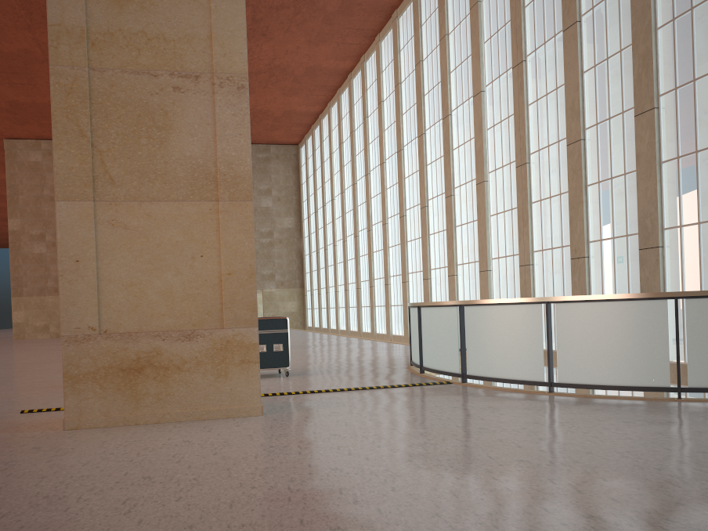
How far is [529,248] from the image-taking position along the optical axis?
24.0 metres

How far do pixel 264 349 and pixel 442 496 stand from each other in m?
11.9

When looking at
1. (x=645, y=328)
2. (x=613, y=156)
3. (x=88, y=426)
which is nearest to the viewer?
(x=88, y=426)

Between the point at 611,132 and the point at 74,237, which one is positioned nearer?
the point at 74,237

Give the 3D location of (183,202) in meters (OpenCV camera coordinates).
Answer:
(-2.73, -1.00, 11.21)

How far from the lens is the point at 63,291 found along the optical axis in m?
10.6

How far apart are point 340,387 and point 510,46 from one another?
16.2m

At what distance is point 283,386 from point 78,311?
5784 millimetres

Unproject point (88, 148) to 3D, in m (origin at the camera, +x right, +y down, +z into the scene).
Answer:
(-4.12, -1.80, 10.87)

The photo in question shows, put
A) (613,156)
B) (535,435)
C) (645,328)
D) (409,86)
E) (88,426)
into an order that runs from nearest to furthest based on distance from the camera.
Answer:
(535,435)
(88,426)
(645,328)
(613,156)
(409,86)

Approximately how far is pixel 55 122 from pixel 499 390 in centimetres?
905

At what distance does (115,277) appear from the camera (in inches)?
428

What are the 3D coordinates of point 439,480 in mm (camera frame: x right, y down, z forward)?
(836, 2094, 6627)

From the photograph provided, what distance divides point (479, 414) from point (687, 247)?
9236 mm

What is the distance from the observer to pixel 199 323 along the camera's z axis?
11131 mm

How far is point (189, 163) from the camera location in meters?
11.3

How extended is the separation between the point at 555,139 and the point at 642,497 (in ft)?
60.1

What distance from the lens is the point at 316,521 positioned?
5.46m

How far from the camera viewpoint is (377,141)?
42054 mm

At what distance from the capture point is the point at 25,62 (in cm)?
4303

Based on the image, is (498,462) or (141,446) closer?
(498,462)

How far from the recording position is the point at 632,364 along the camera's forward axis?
37.9 feet

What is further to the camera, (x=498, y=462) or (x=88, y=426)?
(x=88, y=426)
